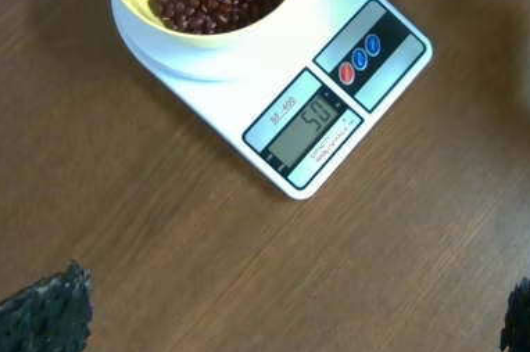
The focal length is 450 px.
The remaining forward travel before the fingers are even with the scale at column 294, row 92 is 22.4 centimeters.
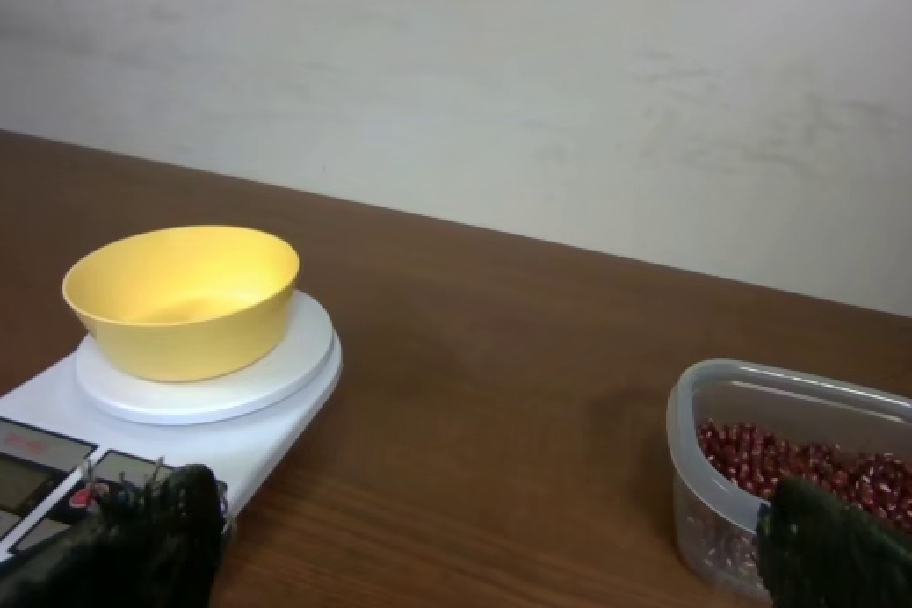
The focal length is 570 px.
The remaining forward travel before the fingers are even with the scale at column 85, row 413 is 17.2 centimeters.
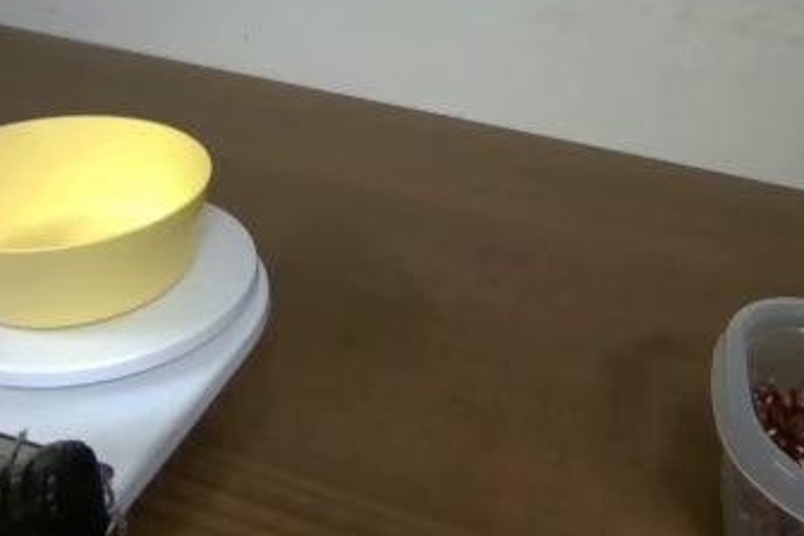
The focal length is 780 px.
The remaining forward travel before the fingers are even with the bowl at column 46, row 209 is 26.1 centimeters.
